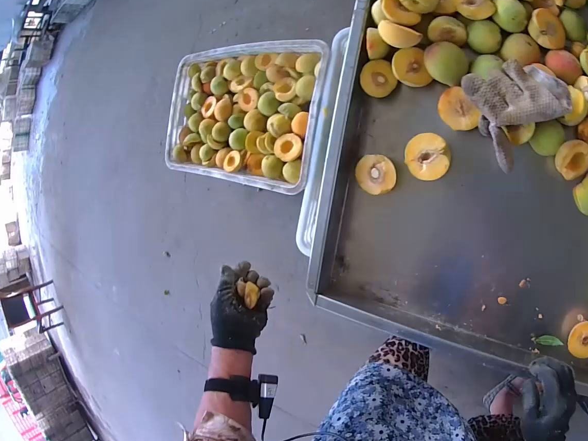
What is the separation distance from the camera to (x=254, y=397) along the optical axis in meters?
0.400

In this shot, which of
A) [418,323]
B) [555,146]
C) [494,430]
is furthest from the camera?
[494,430]

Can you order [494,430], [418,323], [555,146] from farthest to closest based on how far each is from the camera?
[494,430], [418,323], [555,146]

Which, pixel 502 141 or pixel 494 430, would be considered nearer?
pixel 502 141

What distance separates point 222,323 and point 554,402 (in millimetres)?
471

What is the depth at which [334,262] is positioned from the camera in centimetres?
53.9

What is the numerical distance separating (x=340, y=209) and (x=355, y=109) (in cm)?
16.7

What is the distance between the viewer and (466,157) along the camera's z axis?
16.13 inches

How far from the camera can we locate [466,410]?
0.765 metres

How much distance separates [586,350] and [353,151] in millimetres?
496

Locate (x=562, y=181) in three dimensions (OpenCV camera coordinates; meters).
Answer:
(0.378, -0.072, 0.329)

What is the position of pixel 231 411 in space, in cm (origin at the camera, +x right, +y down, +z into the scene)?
(-8.9, 24.2, 35.1)

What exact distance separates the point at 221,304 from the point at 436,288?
0.335 meters

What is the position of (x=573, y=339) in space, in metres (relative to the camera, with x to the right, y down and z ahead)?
(0.414, 0.166, 0.305)

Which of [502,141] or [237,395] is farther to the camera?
[237,395]

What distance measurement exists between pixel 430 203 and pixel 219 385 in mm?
405

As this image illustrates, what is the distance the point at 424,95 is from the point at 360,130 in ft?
0.382

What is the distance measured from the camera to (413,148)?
0.410 meters

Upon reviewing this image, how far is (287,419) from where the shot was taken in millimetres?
1165

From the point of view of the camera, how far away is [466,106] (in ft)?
1.226

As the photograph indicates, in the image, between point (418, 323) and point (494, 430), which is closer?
point (418, 323)

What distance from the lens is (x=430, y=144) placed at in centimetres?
39.5

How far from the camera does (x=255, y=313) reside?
0.478 m
